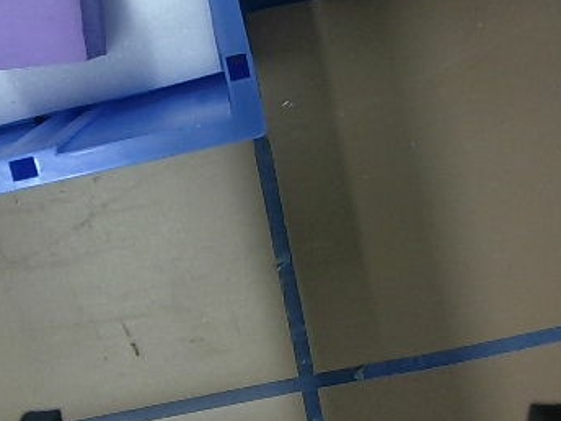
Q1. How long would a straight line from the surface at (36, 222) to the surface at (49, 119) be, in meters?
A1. ~0.080 meters

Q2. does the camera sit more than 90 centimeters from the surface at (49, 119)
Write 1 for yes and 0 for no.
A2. 0

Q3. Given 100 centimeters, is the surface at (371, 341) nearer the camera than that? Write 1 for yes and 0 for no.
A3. 1

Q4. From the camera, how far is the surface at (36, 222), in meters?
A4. ~0.447 meters

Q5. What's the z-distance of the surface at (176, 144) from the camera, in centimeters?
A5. ~30.0 centimeters

